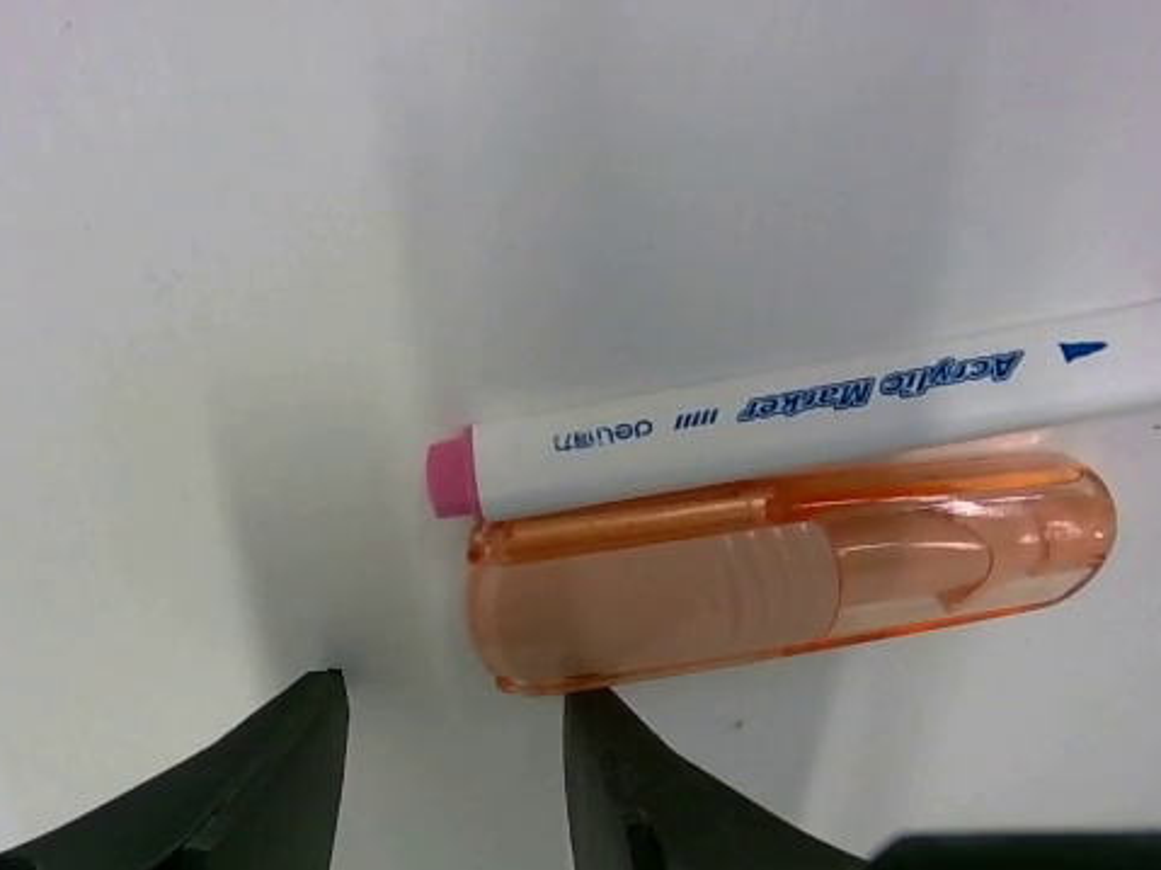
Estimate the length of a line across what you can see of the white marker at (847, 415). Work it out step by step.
Physical size: about 1.3 cm
Edges: (837, 361), (855, 458)
Size in pixels = sqrt((855 - 837)^2 + (458 - 361)^2) = 99 px
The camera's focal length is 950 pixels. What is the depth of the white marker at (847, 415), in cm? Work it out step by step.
Distance = focal length * physical size / size in pixels = 950 * 1.3 / 99 = 12.5 cm
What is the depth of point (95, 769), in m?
0.17
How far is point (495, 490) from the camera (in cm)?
12.4
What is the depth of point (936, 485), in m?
0.12
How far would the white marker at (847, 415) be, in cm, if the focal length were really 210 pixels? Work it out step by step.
Distance = focal length * physical size / size in pixels = 210 * 1.3 / 99 = 2.8 cm
